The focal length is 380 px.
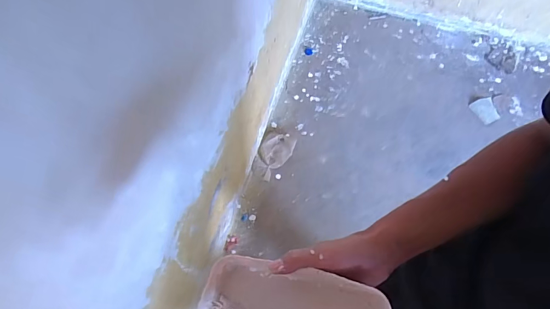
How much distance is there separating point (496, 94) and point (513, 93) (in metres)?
0.071

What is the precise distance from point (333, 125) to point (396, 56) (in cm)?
52.0

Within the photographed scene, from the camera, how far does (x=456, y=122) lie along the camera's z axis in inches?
65.33

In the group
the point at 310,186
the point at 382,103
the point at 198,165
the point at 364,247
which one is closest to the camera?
the point at 364,247

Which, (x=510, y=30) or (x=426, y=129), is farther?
(x=510, y=30)

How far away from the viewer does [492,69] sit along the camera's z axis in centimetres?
183.7

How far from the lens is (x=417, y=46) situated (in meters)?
1.884

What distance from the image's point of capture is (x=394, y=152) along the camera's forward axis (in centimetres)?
160.7

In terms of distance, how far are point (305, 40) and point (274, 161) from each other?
0.679 metres

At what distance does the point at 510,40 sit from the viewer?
1.881 meters

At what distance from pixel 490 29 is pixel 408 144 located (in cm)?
79.9

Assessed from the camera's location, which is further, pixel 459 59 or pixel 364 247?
pixel 459 59

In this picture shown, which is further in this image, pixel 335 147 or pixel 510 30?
pixel 510 30

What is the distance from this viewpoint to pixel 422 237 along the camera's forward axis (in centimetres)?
40.8

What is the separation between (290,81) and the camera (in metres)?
1.763

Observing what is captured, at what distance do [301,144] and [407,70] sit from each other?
656 millimetres

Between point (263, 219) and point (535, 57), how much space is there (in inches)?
61.76

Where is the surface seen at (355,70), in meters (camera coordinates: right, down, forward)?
(0.386, -0.399, 1.803)

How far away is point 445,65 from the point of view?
1.812 metres

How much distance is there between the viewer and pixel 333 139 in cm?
164.3

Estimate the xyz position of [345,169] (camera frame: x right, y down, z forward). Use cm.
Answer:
(29.6, 6.1, 158.6)

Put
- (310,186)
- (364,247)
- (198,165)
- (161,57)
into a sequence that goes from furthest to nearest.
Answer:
(310,186) > (161,57) > (198,165) > (364,247)

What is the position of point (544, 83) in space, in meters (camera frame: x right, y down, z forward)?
(1.267, -0.336, 1.773)
